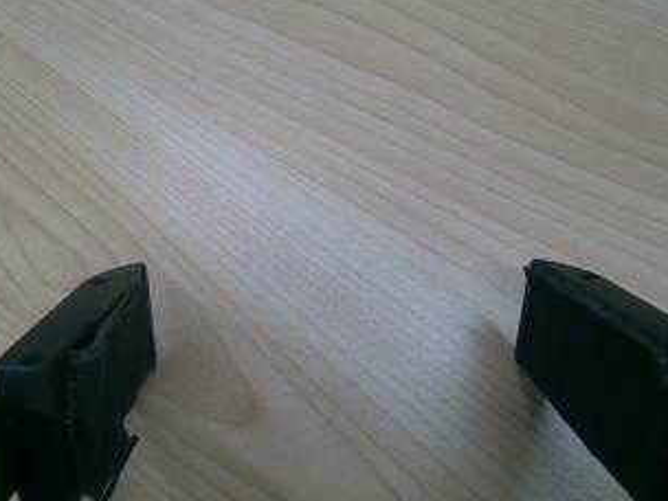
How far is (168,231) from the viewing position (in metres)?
0.115

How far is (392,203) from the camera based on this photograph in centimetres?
12.4

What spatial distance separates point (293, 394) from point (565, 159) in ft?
0.318

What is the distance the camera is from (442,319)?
0.110 meters

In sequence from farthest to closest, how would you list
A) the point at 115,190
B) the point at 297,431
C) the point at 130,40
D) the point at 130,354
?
the point at 130,40, the point at 115,190, the point at 297,431, the point at 130,354

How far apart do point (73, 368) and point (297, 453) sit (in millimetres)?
50

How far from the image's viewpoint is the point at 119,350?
0.231 feet

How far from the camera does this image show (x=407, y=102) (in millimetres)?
142

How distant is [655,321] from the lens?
68 mm

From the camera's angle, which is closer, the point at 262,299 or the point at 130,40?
the point at 262,299

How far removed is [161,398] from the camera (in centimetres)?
9.6

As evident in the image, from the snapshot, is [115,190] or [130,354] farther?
[115,190]

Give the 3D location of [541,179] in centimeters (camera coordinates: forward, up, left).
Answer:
(13.1, 1.9, -5.5)

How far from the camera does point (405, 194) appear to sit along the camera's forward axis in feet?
0.412

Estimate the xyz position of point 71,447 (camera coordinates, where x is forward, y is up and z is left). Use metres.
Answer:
(0.059, -0.026, 0.034)

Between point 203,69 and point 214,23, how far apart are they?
2.2 centimetres

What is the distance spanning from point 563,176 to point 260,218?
0.267 feet

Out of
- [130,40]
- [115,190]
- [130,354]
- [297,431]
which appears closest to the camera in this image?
[130,354]

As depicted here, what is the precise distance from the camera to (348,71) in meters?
0.147

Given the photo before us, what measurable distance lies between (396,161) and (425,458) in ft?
0.243

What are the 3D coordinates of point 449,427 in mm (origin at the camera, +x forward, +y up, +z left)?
(99, -36, -23)

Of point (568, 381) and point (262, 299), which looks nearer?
point (568, 381)

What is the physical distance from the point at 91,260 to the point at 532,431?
0.344 ft
